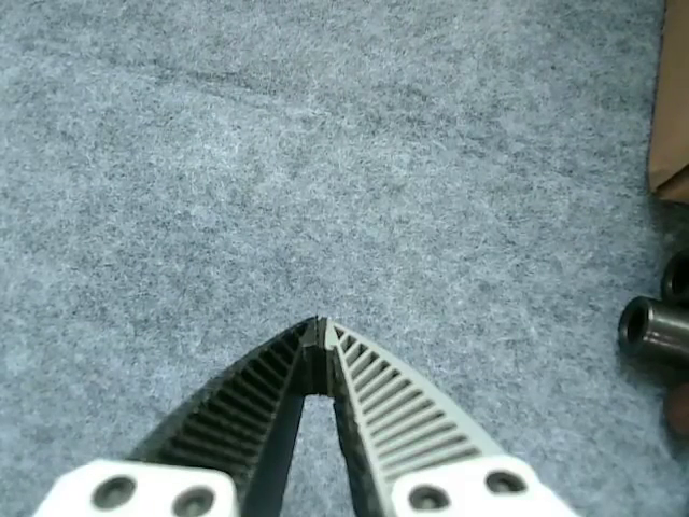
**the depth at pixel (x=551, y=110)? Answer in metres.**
around 0.164 m

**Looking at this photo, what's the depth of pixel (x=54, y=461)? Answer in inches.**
around 5.6 in

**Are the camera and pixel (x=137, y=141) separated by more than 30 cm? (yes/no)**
no

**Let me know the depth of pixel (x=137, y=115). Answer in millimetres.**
around 164 mm

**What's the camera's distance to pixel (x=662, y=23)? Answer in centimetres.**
around 17.0 cm

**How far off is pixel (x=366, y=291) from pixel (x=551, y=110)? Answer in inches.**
around 3.4 in

